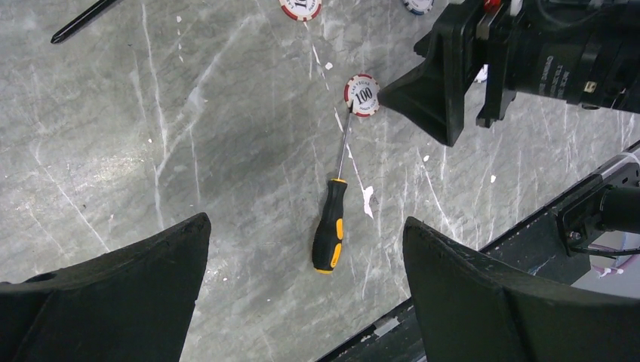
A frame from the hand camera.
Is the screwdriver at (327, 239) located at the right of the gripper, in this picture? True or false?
True

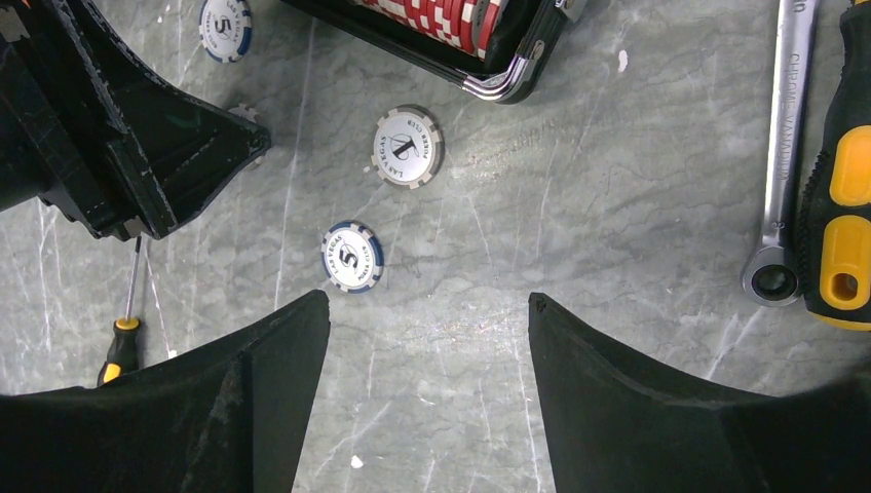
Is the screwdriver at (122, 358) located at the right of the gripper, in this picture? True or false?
False

